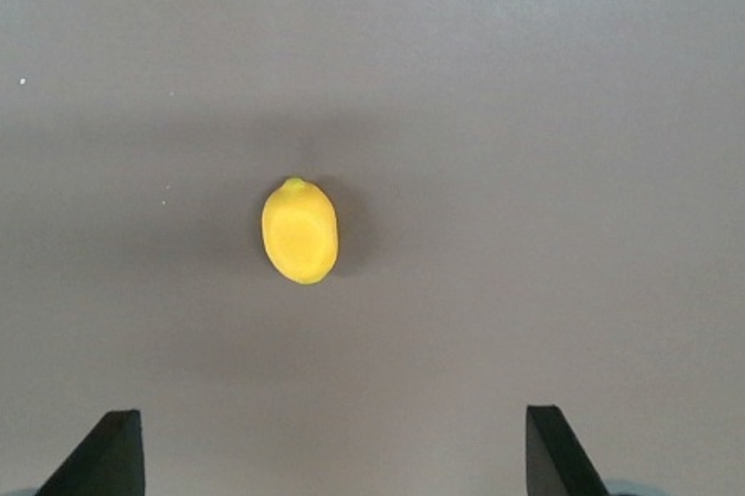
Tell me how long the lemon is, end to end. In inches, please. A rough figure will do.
3 in
